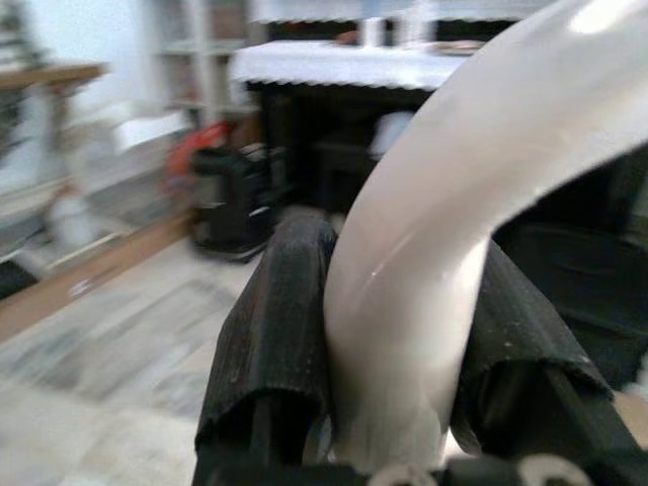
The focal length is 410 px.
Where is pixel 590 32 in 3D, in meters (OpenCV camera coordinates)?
(0.040, -0.031, 0.062)

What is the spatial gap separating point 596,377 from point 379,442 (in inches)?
1.32

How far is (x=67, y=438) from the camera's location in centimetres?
91.8

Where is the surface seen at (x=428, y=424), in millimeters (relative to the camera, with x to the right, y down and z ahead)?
(16, 29, 63)

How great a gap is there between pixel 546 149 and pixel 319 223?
0.138 feet

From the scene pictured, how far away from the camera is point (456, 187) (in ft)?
0.225

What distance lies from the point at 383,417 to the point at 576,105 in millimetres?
55

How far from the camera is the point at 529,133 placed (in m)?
0.064

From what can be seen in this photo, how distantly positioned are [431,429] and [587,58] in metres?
0.060

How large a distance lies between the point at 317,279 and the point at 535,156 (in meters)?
0.040

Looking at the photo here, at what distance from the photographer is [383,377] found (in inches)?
2.37

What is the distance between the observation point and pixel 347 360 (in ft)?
0.200

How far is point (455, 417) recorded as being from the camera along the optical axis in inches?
2.56

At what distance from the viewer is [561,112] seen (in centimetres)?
6.2

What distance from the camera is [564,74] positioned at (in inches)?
2.44

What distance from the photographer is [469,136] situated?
0.069 m

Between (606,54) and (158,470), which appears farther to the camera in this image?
(158,470)

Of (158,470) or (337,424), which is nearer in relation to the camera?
(337,424)

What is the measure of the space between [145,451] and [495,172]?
1.050m

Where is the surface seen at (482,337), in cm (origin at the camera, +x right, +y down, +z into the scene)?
(2.3, 1.5, 6.1)

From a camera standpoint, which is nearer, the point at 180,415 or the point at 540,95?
the point at 540,95
